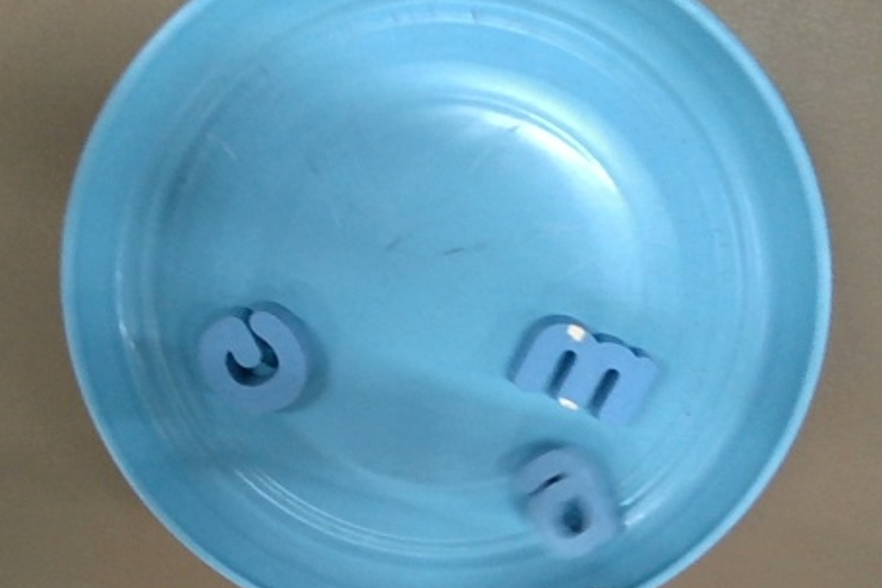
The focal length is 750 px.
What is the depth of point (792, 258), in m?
0.187
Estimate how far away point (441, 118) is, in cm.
19.5
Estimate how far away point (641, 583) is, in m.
0.214
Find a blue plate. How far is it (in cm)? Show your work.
Location: (436, 134)
Opposite edges: (62, 277), (828, 277)
Size in pixels = 828 - 62 = 766 px
Physical size: about 19.3 cm
Depth = focal length * physical size / size in pixels = 750 * 19.3 / 766 = 18.9 cm
